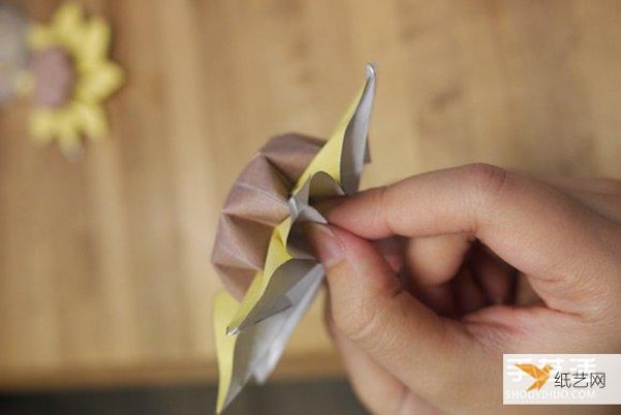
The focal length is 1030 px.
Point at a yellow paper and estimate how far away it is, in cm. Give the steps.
Position in the image: (283, 259)
Endpoints: (217, 411), (373, 72)
Size in the image = √((373 − 217)² + (411 − 72)²) = 373 px
Real size ≈ 10.1 cm
Distance from the camera = focal length × real size ÷ size in the image = 1030 × 10.1 ÷ 373 = 27.9 cm
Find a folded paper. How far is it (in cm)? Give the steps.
Position in the image: (277, 242)
Endpoints: (218, 410), (367, 65)
Size in the image = √((367 − 218)² + (410 − 65)²) = 376 px
Real size ≈ 10.5 cm
Distance from the camera = focal length × real size ÷ size in the image = 1030 × 10.5 ÷ 376 = 28.8 cm
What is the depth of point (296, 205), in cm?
27.9
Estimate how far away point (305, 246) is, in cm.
29.1
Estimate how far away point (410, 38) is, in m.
0.377
